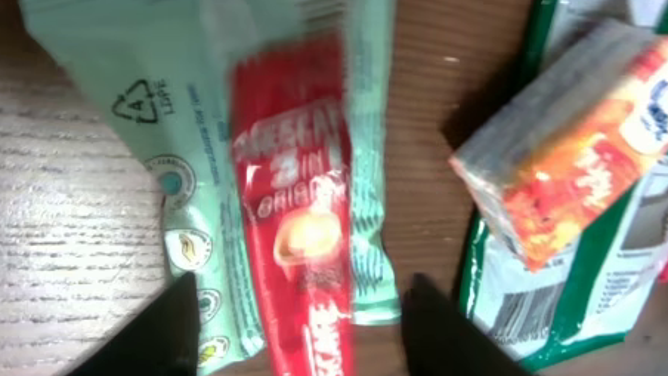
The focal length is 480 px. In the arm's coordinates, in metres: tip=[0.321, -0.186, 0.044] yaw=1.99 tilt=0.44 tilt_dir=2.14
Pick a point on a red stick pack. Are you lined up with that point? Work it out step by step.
Red stick pack: at (288, 123)
Going straight down, the gripper lands at: (251, 234)
Offset right in the image ≈ 0.010 m
Offset up in the image ≈ 0.027 m
Image right, in the arm's axes = (cos(yaw), sin(yaw)) = (cos(1.99), sin(1.99)) = (-0.407, 0.913)
Image up, in the arm's axes = (-sin(yaw), cos(yaw)) = (-0.913, -0.407)
Move = offset right * image right + offset up * image up = 0.010 * (-0.407, 0.913) + 0.027 * (-0.913, -0.407) = (-0.029, -0.002) m
Goal = tip + move = (0.321, -0.186) + (-0.029, -0.002) = (0.292, -0.188) m
Length of the move = sqrt((-0.029)^2 + (-0.002)^2) = 0.029 m
Lined up (within 0.02 m)? 0.029 >= 0.02, so no
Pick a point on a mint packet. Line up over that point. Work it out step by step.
Mint packet: at (111, 17)
Going straight down, the gripper lands at: (251, 234)
Offset right in the image ≈ -0.024 m
Offset up in the image ≈ 0.052 m
Image right, in the arm's axes = (cos(yaw), sin(yaw)) = (cos(1.99), sin(1.99)) = (-0.407, 0.913)
Image up, in the arm's axes = (-sin(yaw), cos(yaw)) = (-0.913, -0.407)
Move = offset right * image right + offset up * image up = -0.024 * (-0.407, 0.913) + 0.052 * (-0.913, -0.407) = (-0.038, -0.043) m
Goal = tip + move = (0.321, -0.186) + (-0.038, -0.043) = (0.283, -0.229) m
Length of the move = sqrt((-0.038)^2 + (-0.043)^2) = 0.057 m
Lined up before the move (within 0.02 m)? 0.057 >= 0.02, so no
